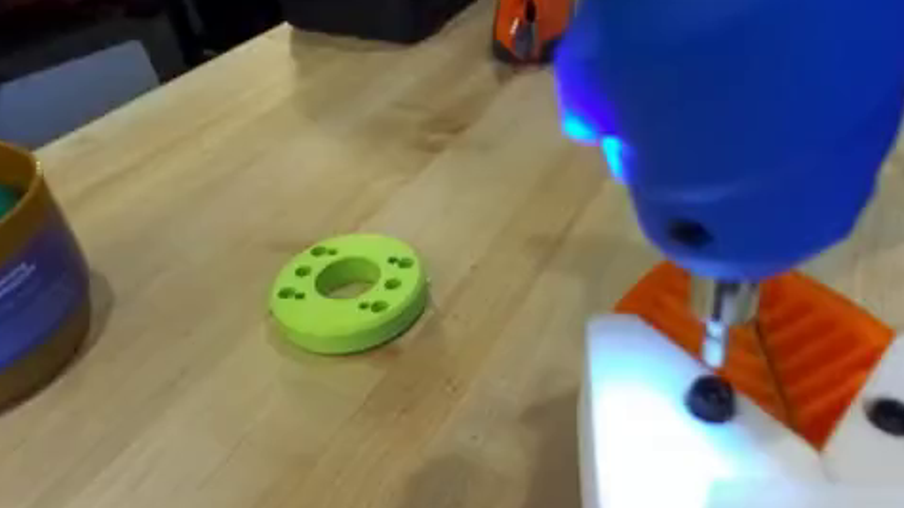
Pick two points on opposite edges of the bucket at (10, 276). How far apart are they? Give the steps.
True size: about 13.4 cm
Edges: (22, 149), (22, 398)
Apparent size = 398 - 149 = 249 px
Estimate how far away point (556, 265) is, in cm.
44.4
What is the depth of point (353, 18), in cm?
73.0
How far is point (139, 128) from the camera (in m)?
0.594
